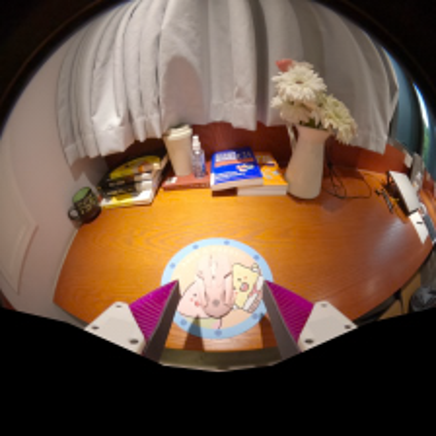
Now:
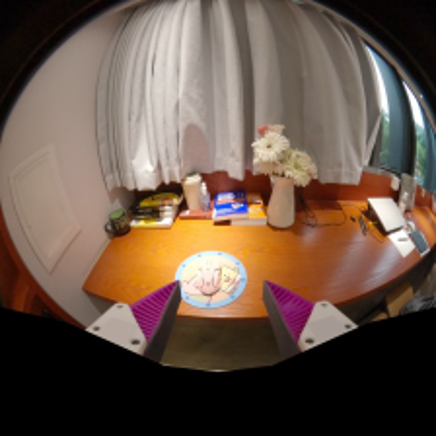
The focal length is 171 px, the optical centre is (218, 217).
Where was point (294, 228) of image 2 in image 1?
[321, 200]
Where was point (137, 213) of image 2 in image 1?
[107, 188]
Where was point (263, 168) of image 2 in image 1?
[289, 113]
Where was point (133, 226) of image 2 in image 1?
[104, 207]
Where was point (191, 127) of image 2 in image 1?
[178, 60]
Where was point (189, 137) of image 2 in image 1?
[174, 74]
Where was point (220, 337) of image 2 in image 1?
hidden
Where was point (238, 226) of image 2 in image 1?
[248, 197]
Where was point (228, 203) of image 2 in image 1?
[232, 164]
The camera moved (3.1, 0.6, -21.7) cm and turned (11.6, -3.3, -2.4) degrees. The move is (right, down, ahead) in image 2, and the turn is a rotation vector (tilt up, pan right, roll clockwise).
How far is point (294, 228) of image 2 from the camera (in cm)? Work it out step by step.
Match in image 1: (321, 200)
Lens distortion: too large to triangulate
Depth: about 65.2 cm
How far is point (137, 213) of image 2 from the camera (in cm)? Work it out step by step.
Match in image 1: (107, 188)
Lens distortion: too large to triangulate
Depth: about 75.1 cm
